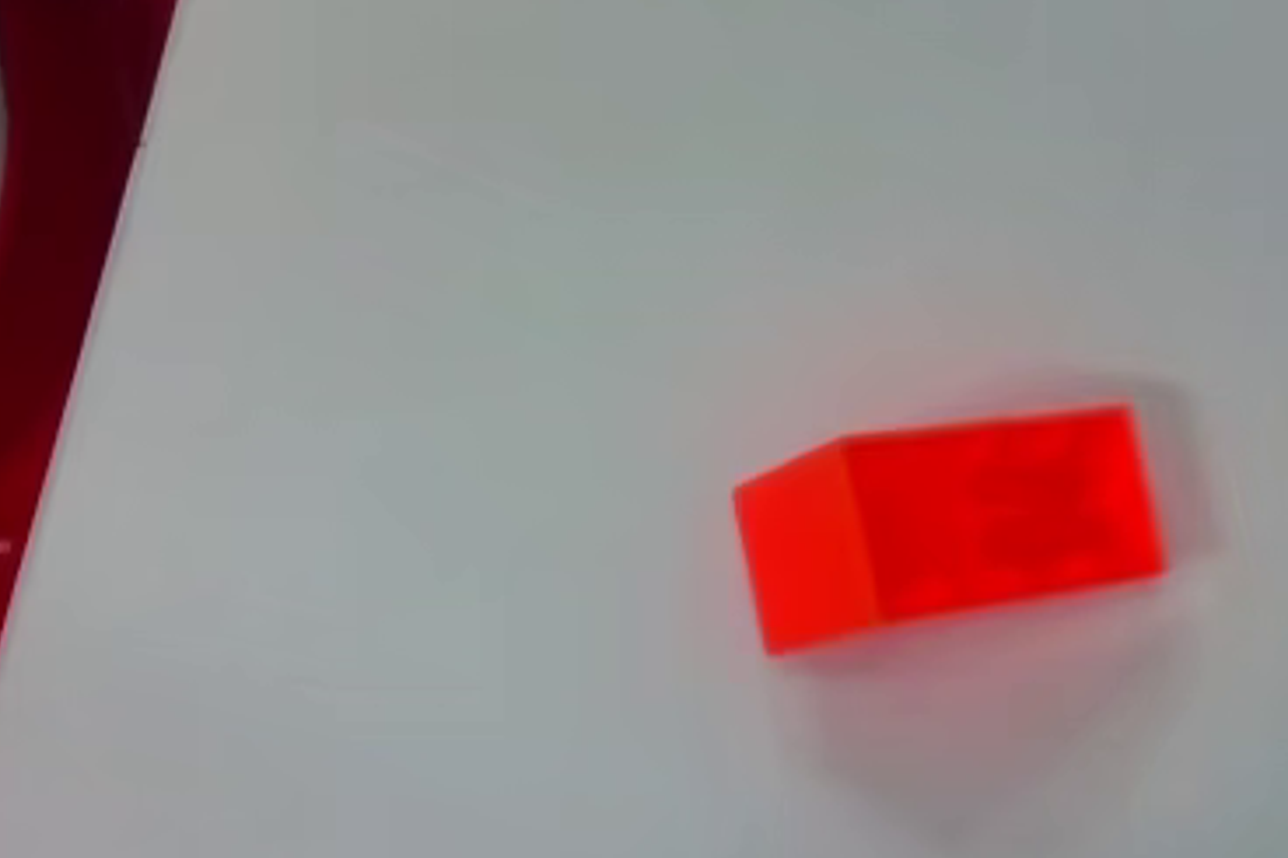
Estimate depth: the red block near (950, 530). A rough figure will do.
Answer:
7in
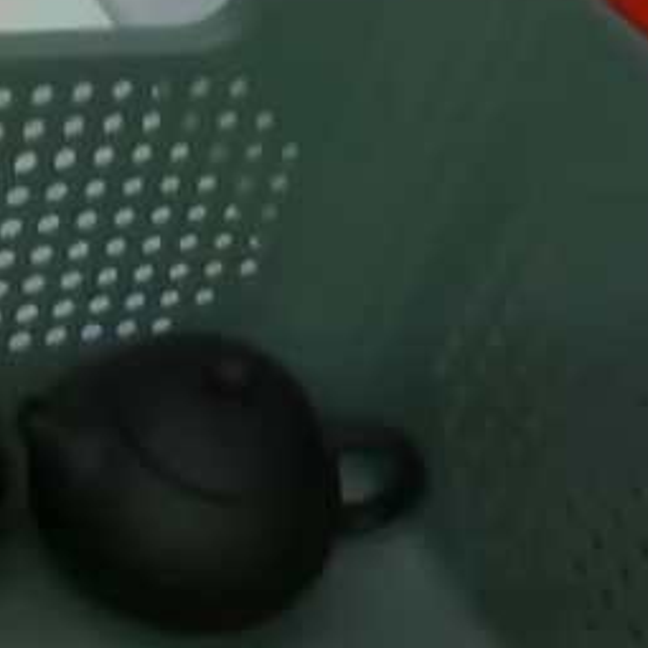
Estimate depth: the black teapot near (194, 506). A rough figure will do.
Answer:
14in
